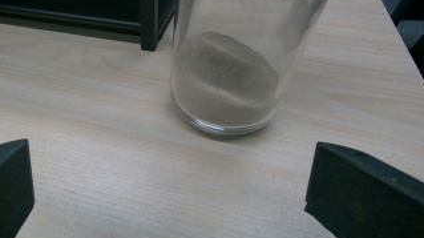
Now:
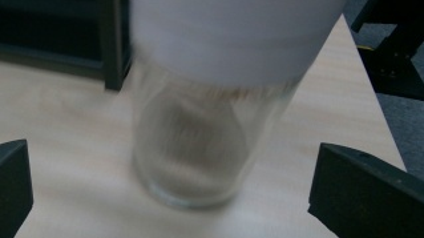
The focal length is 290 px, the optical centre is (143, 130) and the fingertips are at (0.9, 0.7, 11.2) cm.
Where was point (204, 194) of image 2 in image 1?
[238, 120]
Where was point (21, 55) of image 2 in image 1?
[66, 20]
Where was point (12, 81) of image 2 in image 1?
[58, 43]
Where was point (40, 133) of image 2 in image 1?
[83, 82]
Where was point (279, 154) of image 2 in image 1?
[311, 100]
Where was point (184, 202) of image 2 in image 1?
[218, 129]
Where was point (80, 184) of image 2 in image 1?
[120, 119]
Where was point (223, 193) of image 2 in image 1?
[257, 121]
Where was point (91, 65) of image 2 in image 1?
[130, 26]
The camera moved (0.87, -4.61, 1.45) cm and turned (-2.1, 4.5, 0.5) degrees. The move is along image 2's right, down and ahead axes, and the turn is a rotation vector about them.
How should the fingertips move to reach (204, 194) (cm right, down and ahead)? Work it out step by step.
Same point in image 1: (238, 120)
Lens distortion: small
With the camera's turn undone = (238, 120) rotated by (2.1, -4.5, -0.5) degrees = (213, 109)
Parallax in y = 109 - 194 = -85 px
Pixels from centre = 109 - 130 = -21 px
Depth = (focal length * move down - pixels from centre * move ahead) / parallax = (290 * (-4.61) - (-21) * 1.45) / (-85) = (-1336.9 - (-30.45)) / (-85) = -1306.45 / (-85) = 15.4 cm
Right of the camera = (x - centre x) * depth / focal length = (204 - 143) * 15.4 / 290 = 3.2 cm
Down from the camera = (y - centre y) * depth / focal length = (194 - 130) * 15.4 / 290 = 3.4 cm
Offset = (right, down, depth) - fingertips = (3.2, 3.4, 15.4) - (0.9, 0.7, 11.2) = (2.3, 2.7, 4.2) cm
Would the fingertips close on that exact spot? no
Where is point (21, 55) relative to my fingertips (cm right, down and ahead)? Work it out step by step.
Same point in image 1: (66, 20)
Lens distortion: small
With the camera's turn undone = (66, 20) rotated by (2.1, -4.5, -0.5) degrees = (39, 6)
Parallax in y = 6 - 55 = -49 px
Pixels from centre = 6 - 130 = -124 px
Depth = (focal length * move down - pixels from centre * move ahead) / parallax = (290 * (-4.61) - (-124) * 1.45) / (-49) = (-1336.9 - (-179.8)) / (-49) = -1157.1 / (-49) = 23.6 cm
Right of the camera = (x - centre x) * depth / focal length = (21 - 143) * 23.6 / 290 = -9.9 cm
Down from the camera = (y - centre y) * depth / focal length = (55 - 130) * 23.6 / 290 = -6.1 cm
Offset = (right, down, depth) - fingertips = (-9.9, -6.1, 23.6) - (0.9, 0.7, 11.2) = (-10.8, -6.8, 12.4) cm
Would the fingertips close on that exact spot? no
